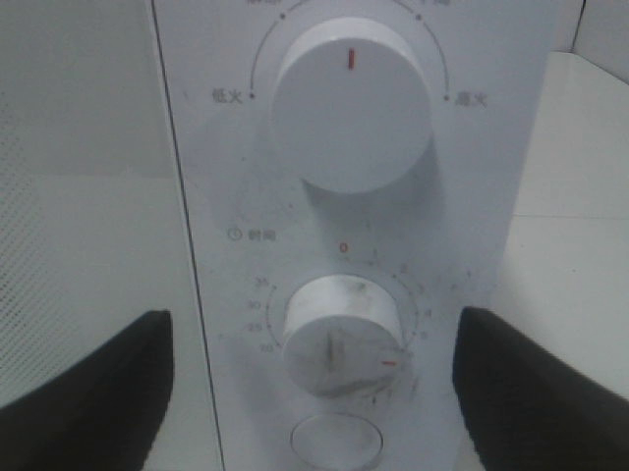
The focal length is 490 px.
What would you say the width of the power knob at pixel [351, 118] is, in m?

Roughly 0.034 m

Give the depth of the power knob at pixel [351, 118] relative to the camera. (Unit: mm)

Roughly 108 mm

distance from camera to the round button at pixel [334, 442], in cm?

Roughly 19.1 cm

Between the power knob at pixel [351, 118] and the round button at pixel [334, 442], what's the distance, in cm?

Roughly 13.7 cm

